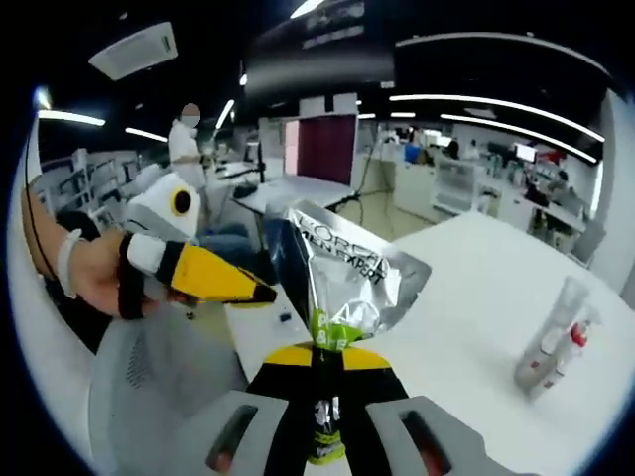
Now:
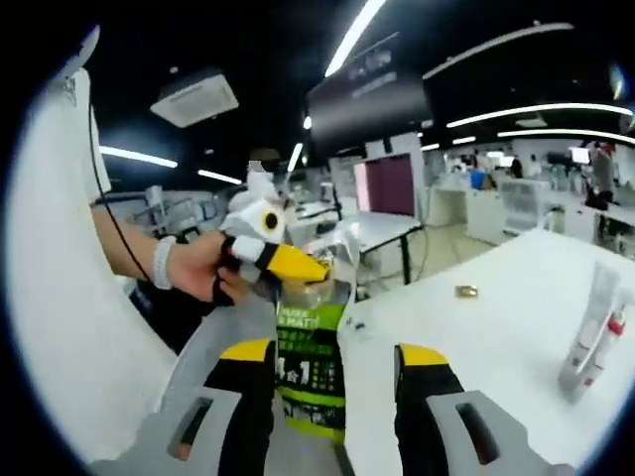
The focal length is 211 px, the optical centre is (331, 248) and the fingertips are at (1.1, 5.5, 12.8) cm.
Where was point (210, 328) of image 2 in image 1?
[114, 350]
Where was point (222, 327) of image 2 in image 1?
[127, 346]
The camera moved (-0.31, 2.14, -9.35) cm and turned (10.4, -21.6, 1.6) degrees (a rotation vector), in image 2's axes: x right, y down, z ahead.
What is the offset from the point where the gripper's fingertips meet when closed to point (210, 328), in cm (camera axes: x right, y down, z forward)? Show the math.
Match in image 1: (114, 350)
Lens distortion: too large to triangulate
Estimated depth ≈ 22.9 cm
Right of the camera ≈ -15.8 cm
Down from the camera ≈ 10.6 cm
Offset = (right, down, depth) − fingertips = (-15.8, 10.6, 22.9) − (1.1, 5.5, 12.8) = (-16.9, 5.1, 10.1) cm
Between the fingers? no
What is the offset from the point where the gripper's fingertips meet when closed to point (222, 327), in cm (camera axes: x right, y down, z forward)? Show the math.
Match in image 1: (127, 346)
Lens distortion: too large to triangulate
Estimated depth ≈ 24.9 cm
Right of the camera ≈ -15.0 cm
Down from the camera ≈ 11.1 cm
Offset = (right, down, depth) − fingertips = (-15.0, 11.1, 24.9) − (1.1, 5.5, 12.8) = (-16.1, 5.6, 12.1) cm
Between the fingers? no
